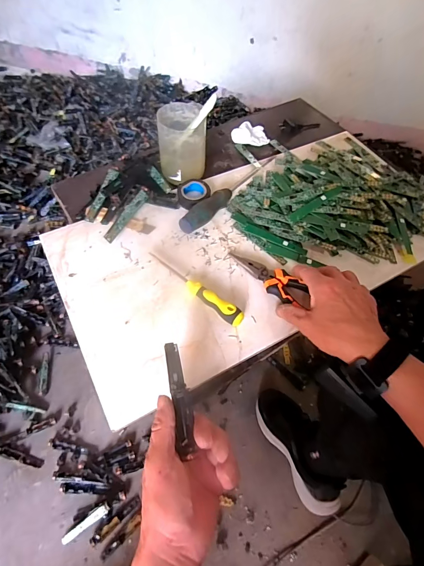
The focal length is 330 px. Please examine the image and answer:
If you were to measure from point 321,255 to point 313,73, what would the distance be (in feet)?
3.212

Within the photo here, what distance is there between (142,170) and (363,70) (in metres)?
0.979

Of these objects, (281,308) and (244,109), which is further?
(244,109)

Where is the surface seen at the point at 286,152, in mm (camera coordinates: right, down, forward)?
(134, -233, 585)

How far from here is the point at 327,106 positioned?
1203 millimetres

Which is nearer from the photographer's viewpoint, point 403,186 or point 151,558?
point 151,558

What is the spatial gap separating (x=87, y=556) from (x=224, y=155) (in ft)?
2.584

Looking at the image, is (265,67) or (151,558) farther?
(265,67)

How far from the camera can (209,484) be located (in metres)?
0.301

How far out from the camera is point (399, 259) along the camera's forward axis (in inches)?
18.82

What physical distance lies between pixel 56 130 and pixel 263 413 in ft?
3.893

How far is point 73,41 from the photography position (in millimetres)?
1252

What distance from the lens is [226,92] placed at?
4.093ft

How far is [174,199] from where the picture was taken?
501 millimetres

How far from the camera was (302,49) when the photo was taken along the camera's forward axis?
1095 millimetres

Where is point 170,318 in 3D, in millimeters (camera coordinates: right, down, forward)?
(-53, 45, 409)

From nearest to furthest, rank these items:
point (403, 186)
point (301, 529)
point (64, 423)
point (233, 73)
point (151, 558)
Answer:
point (151, 558), point (403, 186), point (301, 529), point (64, 423), point (233, 73)

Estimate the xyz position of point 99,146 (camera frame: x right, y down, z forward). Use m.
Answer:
(-0.404, -0.490, 1.172)

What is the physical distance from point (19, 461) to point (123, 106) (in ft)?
3.992

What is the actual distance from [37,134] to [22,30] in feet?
1.701

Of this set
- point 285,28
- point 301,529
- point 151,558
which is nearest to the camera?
point 151,558

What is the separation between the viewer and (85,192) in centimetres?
51.6

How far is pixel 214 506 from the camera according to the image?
0.295 meters
